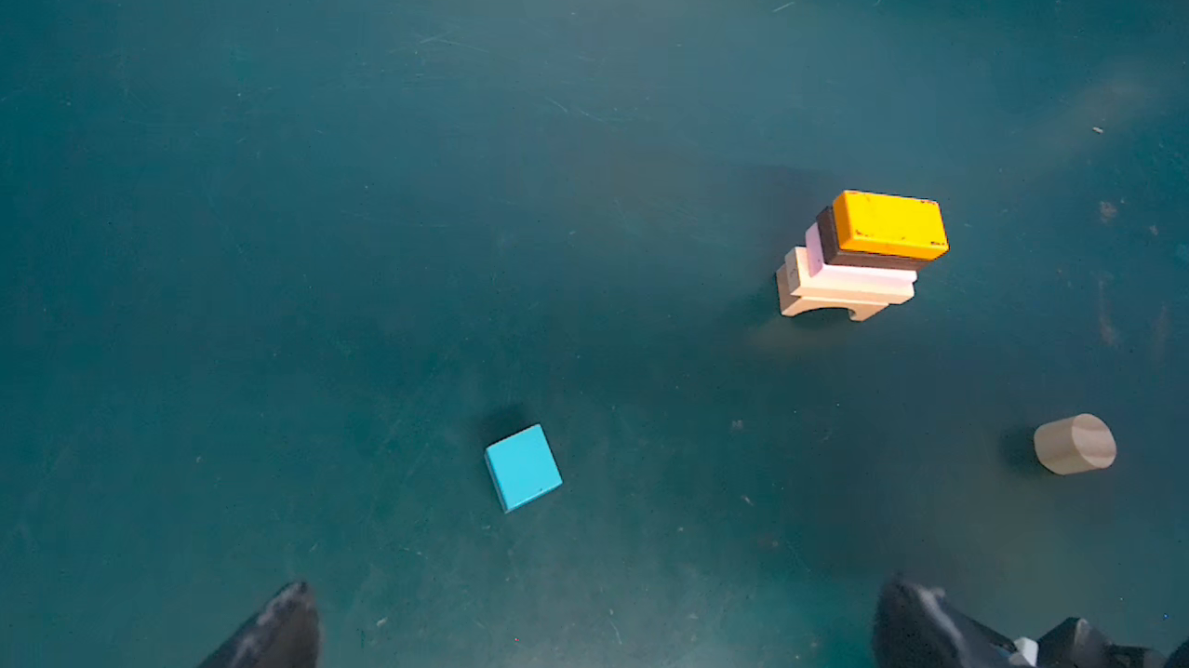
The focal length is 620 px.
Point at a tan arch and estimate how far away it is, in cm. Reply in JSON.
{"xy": [843, 298], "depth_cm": 38.1}
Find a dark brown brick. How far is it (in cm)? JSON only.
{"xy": [828, 233], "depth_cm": 35.1}
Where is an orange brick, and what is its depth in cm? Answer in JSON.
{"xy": [888, 221], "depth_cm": 33.9}
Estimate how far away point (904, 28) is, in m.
0.532
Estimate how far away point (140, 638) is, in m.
0.278
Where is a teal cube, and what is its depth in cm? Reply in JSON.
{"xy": [521, 468], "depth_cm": 30.9}
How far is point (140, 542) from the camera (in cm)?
29.2
